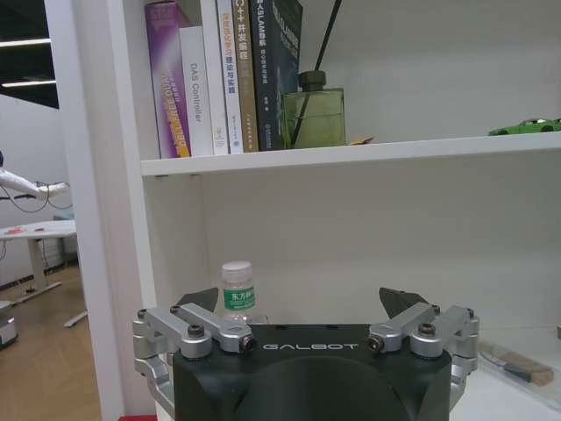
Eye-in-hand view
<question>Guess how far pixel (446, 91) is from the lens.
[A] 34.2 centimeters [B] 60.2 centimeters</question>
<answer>[B]</answer>
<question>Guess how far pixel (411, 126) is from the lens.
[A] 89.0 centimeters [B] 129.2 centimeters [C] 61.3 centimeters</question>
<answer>[C]</answer>
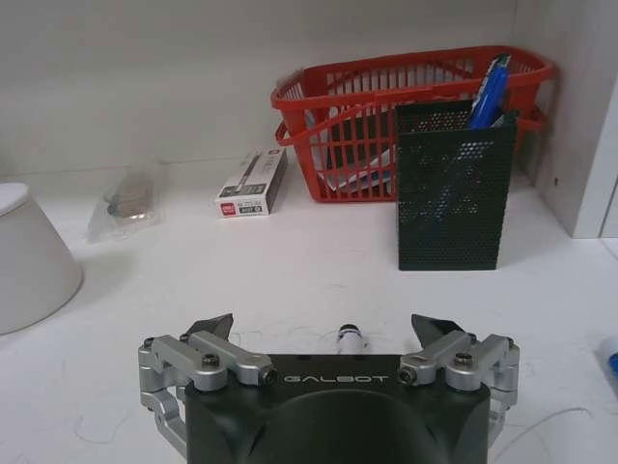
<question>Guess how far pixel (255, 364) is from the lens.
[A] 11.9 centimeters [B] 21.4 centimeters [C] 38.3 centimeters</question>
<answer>[A]</answer>
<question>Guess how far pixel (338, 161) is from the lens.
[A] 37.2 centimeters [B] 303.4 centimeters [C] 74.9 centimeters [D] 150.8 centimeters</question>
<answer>[A]</answer>
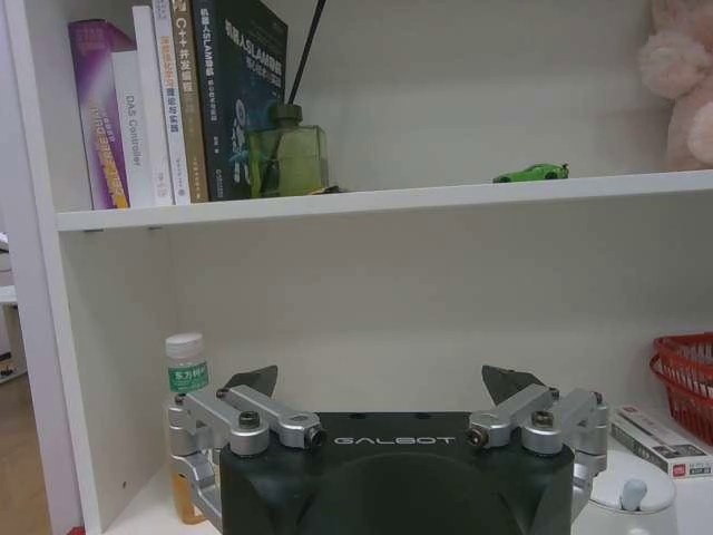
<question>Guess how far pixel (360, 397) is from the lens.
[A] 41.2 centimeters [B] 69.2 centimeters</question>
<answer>[B]</answer>
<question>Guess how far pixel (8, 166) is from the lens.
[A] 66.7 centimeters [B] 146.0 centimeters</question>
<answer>[A]</answer>
